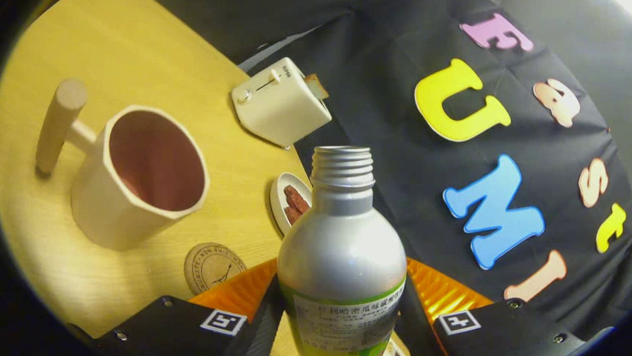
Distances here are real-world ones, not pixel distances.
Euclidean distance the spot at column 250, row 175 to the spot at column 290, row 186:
9.3 cm
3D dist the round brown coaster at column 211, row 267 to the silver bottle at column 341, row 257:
18.8 cm
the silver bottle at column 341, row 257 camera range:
9.1 cm
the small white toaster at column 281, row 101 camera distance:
43.4 cm
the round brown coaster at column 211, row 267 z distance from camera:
21.9 cm
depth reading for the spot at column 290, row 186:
47.5 cm
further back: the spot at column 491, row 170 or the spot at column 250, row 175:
the spot at column 491, row 170
